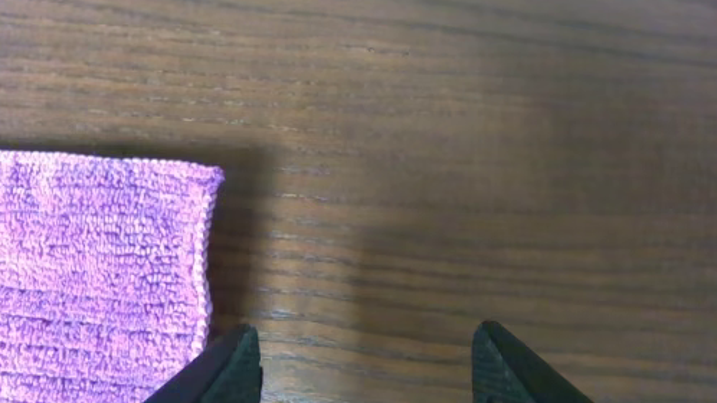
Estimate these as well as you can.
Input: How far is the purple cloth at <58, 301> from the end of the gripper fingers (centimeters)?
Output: about 10 centimeters
